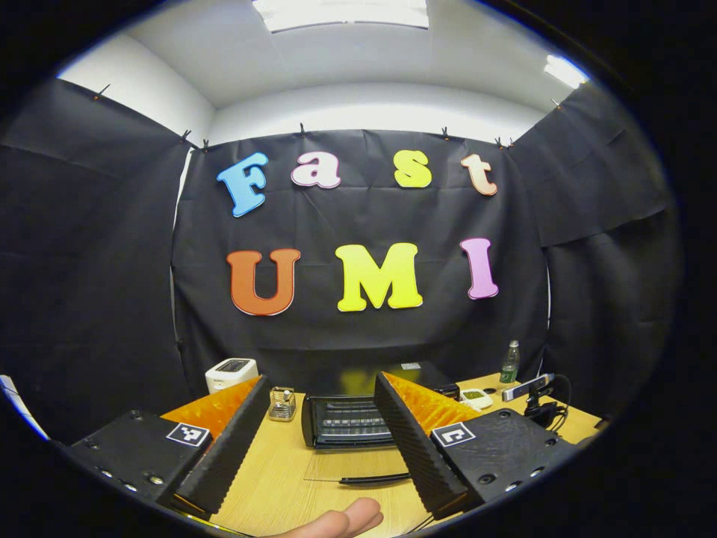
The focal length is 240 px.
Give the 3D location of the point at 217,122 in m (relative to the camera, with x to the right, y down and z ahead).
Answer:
(-1.031, -1.314, 1.272)

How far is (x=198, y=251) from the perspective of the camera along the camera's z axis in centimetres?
83.2

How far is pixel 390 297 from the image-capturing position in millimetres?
892

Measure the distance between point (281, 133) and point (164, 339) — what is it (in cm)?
128.7

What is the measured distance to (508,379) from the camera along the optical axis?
1.795 ft

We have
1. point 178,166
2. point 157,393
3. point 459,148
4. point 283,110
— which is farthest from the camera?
point 283,110

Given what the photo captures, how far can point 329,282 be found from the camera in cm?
88.5

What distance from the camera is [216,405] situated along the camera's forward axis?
0.281ft

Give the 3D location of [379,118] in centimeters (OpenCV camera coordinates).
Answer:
(17.9, -110.6, 126.1)

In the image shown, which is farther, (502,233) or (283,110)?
(283,110)

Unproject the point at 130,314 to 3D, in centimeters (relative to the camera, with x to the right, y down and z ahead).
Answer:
(-78.6, 18.0, 52.9)

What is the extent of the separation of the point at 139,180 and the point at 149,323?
66.2 cm

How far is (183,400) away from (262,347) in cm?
49.6

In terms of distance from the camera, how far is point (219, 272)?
2.790 ft

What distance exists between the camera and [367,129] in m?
1.034

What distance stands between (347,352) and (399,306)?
27.1 centimetres

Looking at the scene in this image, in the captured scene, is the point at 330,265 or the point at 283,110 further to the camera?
the point at 283,110

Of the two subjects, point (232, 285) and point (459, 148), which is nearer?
point (232, 285)

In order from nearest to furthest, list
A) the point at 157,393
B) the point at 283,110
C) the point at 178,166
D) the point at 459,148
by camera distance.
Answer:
1. the point at 157,393
2. the point at 178,166
3. the point at 459,148
4. the point at 283,110

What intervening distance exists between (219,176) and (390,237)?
2.794ft

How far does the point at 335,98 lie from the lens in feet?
4.443

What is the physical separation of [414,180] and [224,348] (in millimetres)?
1160

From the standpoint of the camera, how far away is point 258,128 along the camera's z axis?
50.54 inches
